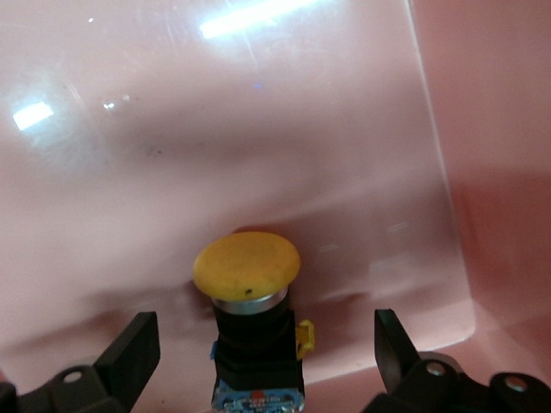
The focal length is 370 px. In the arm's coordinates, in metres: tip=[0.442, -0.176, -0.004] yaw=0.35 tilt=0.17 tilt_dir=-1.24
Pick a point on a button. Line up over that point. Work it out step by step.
Button: pixel (249, 313)
Where the gripper would land: (267, 320)
Error right in the image ≈ -0.004 m
Error up in the image ≈ 0.021 m
Image right, in the arm's axes = (cos(yaw), sin(yaw)) = (cos(0.35), sin(0.35)) = (0.939, 0.343)
Image up, in the arm's axes = (-sin(yaw), cos(yaw)) = (-0.343, 0.939)
Move = error right · image right + error up · image up = -0.004 · (0.939, 0.343) + 0.021 · (-0.343, 0.939) = (-0.011, 0.018) m
New position = tip + move = (0.442, -0.176) + (-0.011, 0.018) = (0.431, -0.158) m
Length of the move = √((-0.011)² + 0.018²) = 0.021 m
Already lined up (within 0.02 m)? 0.021 ≥ 0.02, so no
